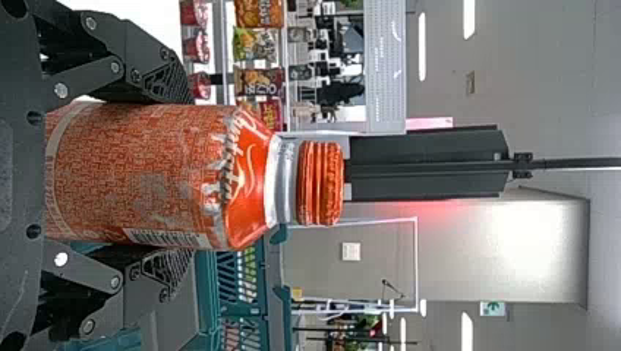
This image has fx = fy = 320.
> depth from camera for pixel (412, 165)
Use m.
1.41 meters
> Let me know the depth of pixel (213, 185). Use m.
0.12 meters
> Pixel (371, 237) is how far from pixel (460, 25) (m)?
3.57 meters
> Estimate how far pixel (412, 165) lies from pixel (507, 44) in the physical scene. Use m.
2.62 meters
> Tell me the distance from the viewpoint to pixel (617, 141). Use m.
1.87 meters
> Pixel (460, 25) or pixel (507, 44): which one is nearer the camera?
pixel (507, 44)
